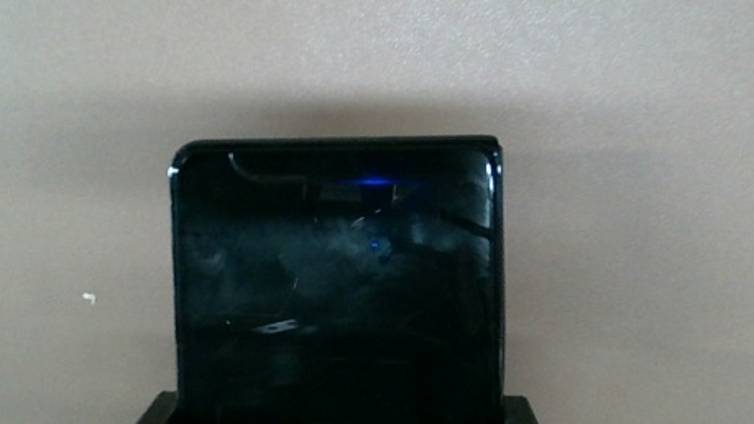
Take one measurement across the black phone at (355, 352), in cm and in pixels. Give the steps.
Real span ~ 6.7 cm
Opposite edges: (178, 355), (501, 350)
Apparent span = sqrt((501 - 178)**2 + (355 - 350)**2) = 323 px
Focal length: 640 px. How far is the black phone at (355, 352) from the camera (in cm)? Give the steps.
Depth = focal length * real span / apparent span = 640 * 6.7 / 323 = 13.3 cm
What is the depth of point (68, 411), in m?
0.21
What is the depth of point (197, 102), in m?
0.19
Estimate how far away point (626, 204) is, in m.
0.19
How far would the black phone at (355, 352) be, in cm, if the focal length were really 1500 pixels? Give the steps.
Depth = focal length * real span / apparent span = 1500 * 6.7 / 323 = 31.1 cm
